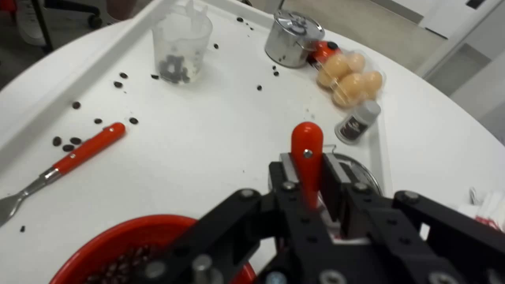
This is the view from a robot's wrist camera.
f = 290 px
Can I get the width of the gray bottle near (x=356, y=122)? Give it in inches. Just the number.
1.4
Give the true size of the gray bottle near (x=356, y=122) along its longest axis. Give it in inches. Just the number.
3.0
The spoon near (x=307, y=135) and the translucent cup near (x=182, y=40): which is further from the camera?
translucent cup
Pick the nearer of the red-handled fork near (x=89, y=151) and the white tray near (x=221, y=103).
red-handled fork
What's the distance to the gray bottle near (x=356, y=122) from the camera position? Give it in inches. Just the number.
17.1
